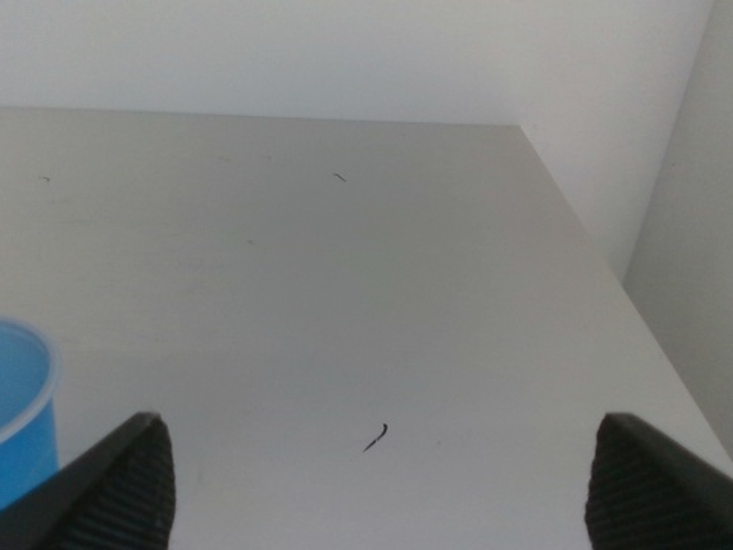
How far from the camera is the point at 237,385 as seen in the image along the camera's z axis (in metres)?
0.326

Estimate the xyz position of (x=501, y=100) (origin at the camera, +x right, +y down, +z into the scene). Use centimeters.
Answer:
(12.0, -15.5, 62.1)

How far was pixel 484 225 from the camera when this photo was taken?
0.475 metres

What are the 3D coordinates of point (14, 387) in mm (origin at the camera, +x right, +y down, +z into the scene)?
(-125, 40, 241)

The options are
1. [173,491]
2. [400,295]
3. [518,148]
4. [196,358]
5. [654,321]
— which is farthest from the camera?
[654,321]

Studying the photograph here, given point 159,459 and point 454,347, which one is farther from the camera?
point 454,347

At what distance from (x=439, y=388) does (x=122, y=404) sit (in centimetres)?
14.8

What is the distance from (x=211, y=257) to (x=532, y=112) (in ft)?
1.146

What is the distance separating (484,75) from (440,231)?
21.0 centimetres

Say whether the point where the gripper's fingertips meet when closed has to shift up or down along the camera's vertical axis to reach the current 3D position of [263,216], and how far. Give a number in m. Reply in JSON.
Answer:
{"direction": "up", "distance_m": 0.073}

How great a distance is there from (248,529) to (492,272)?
8.98 inches

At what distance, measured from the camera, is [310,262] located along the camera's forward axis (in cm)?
42.2

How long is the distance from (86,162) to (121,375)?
0.249 metres

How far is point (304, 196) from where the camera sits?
49.5cm

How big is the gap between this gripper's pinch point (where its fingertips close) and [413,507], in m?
0.167

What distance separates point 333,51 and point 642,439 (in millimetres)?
532

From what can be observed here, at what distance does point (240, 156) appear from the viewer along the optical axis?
54.4cm

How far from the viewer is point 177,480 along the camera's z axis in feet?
0.906

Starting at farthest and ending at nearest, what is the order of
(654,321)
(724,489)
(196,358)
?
(654,321) > (196,358) > (724,489)

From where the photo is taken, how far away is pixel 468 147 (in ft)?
1.935

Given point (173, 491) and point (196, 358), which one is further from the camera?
point (196, 358)

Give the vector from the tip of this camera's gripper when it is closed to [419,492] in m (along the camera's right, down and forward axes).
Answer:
(0.019, 0.055, 0.161)

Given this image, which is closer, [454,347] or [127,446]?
[127,446]

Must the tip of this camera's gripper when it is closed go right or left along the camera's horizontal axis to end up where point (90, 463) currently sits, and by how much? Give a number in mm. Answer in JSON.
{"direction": "left", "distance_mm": 40}

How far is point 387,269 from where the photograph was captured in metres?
0.419

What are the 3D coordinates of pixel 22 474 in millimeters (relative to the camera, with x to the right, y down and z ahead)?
(-109, 63, 215)

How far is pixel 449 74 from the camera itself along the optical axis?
605 millimetres
